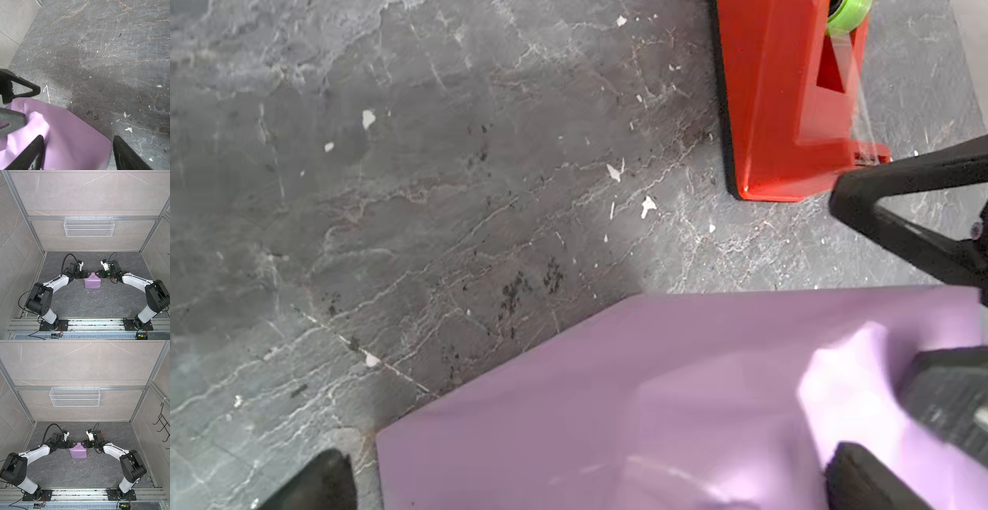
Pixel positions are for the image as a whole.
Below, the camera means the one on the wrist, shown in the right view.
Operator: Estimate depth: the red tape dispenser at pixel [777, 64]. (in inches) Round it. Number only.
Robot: 10
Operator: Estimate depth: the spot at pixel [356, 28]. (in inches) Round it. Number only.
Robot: 7
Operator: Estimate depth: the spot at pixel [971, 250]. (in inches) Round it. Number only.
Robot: 7
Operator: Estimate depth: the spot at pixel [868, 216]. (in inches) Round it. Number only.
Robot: 7
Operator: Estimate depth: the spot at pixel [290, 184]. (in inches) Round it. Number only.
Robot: 7
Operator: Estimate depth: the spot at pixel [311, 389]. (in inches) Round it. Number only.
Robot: 7
